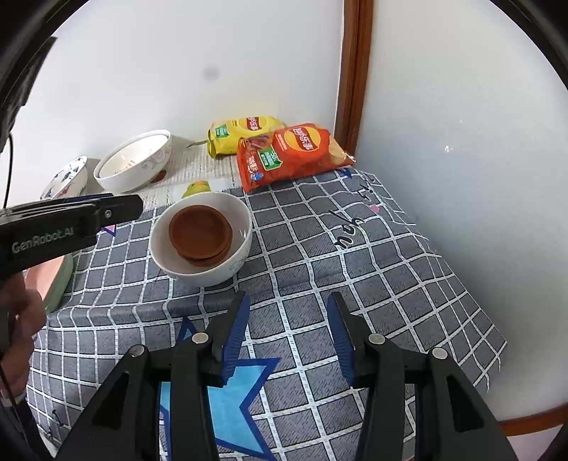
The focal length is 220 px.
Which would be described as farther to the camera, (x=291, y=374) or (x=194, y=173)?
(x=194, y=173)

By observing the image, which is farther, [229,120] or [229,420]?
[229,120]

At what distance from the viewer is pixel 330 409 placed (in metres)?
0.160

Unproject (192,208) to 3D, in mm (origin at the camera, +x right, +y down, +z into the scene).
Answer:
(-117, -40, 244)

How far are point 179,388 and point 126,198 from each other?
5.05 inches

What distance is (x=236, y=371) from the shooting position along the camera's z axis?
0.184 m

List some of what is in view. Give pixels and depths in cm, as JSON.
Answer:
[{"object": "brown bowls", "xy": [201, 230], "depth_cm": 24.3}]

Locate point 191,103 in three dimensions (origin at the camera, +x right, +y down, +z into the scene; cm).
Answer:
(-23.2, -33.2, 40.8)

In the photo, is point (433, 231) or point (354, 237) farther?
point (433, 231)

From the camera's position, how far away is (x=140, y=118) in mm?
381

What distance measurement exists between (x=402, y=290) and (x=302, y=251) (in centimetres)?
13.3

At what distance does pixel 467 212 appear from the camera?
0.926 ft

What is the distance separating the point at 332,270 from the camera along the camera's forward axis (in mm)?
254

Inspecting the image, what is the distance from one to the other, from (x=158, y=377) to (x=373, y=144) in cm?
59.3

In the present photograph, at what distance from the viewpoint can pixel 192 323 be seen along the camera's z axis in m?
0.213

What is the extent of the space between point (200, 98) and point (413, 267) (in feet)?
1.813

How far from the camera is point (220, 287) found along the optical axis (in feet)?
0.790

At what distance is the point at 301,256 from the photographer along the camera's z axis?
25.4 centimetres
